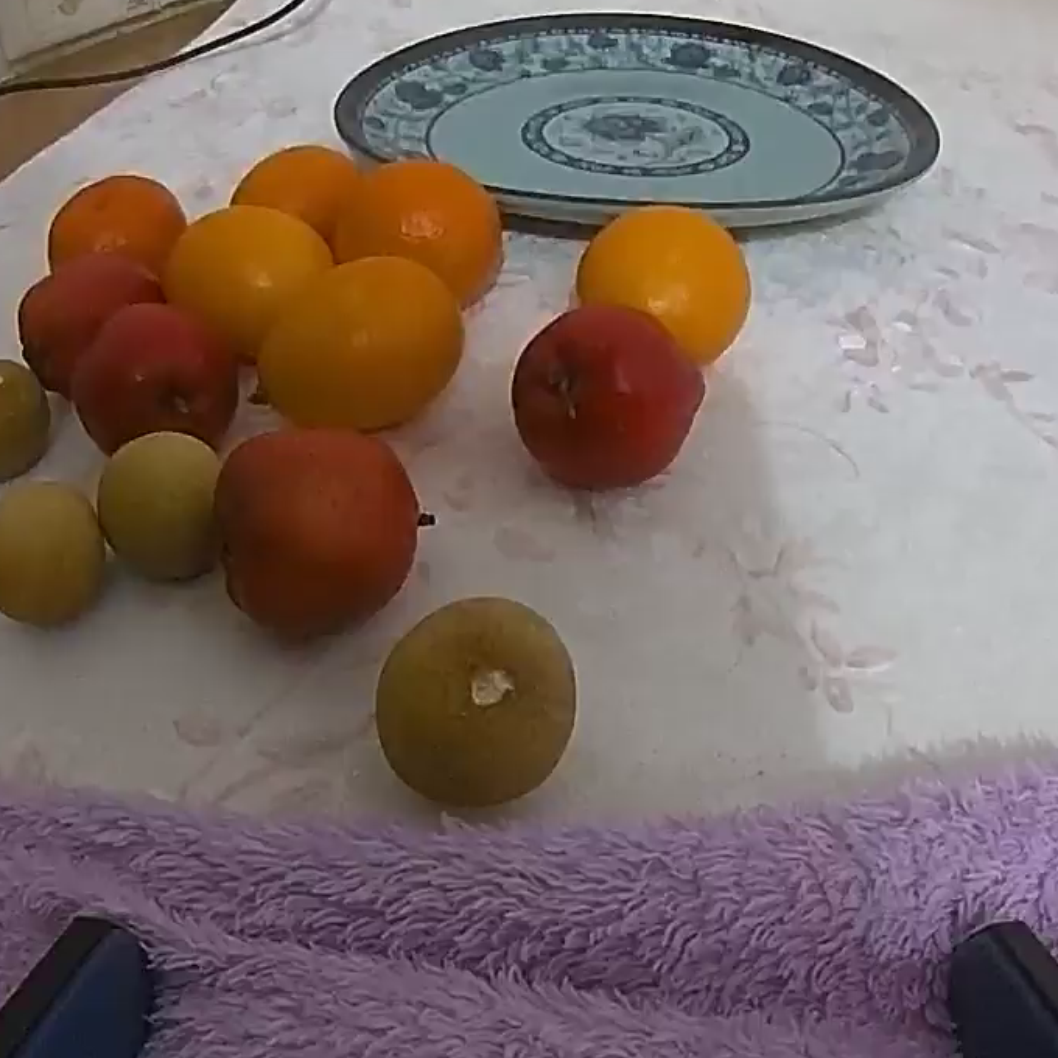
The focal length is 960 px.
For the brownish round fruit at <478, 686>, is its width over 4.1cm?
No.
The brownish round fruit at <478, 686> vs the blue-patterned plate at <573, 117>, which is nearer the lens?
The brownish round fruit.
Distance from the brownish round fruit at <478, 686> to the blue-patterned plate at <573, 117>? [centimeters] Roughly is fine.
23cm.
